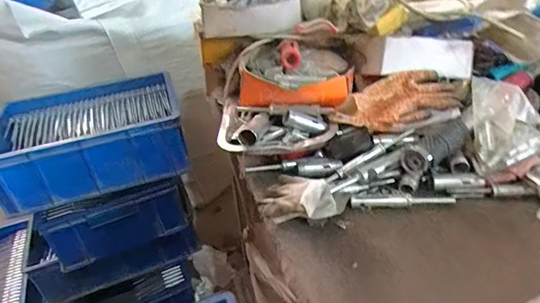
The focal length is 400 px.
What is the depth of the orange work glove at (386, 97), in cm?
61.8
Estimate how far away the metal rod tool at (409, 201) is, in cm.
53.3
